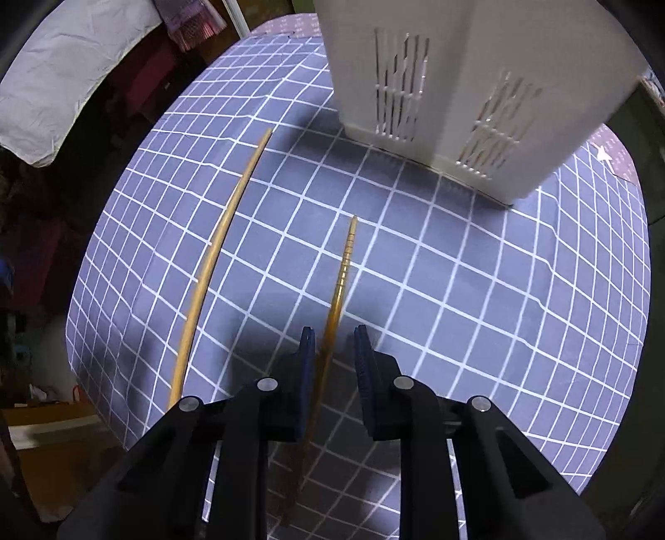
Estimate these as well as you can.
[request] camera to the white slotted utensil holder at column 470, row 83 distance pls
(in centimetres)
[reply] Close to 7.4 cm.
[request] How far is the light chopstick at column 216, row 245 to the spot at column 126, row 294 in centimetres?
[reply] I'd say 10.6 cm.
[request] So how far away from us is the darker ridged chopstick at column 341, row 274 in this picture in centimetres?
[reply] 14.7 cm or so.
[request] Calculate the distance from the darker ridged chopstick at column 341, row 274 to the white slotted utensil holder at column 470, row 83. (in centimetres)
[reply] Somewhere around 12.2 cm.
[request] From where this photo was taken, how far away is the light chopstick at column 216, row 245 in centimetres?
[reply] 16.5 cm, roughly.
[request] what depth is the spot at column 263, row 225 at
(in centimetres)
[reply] It's roughly 16.2 cm from the lens.
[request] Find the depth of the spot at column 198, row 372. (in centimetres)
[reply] About 15.0 cm from the camera.
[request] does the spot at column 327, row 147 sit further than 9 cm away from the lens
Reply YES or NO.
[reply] YES
